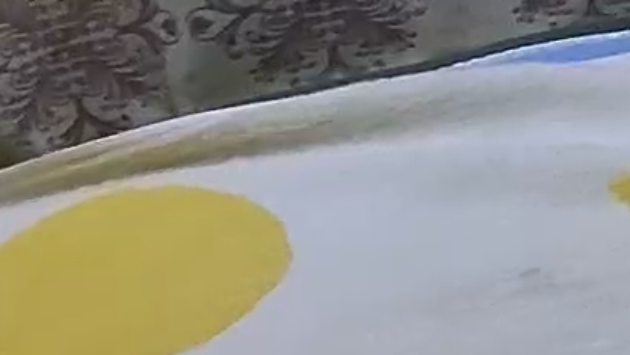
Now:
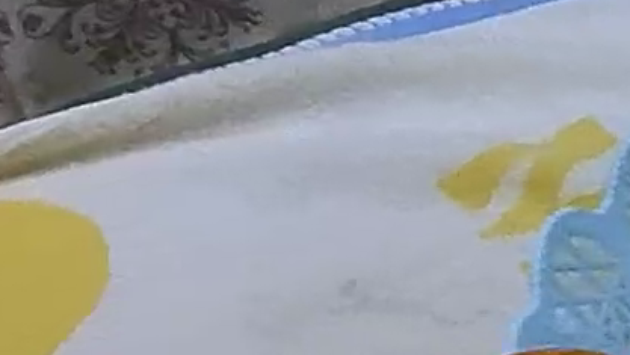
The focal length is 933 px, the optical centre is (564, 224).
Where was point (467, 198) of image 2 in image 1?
out of view
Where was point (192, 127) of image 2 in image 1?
[364, 130]
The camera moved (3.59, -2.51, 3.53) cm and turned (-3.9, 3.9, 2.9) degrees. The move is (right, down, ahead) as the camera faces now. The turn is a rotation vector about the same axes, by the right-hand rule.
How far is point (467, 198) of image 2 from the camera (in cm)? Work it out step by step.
In image 1: out of view, so can't triangulate
Depth ≈ 31.5 cm
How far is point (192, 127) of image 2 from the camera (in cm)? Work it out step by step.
In image 1: (364, 130)
Lens distortion: too large to triangulate
Depth ≈ 37.5 cm
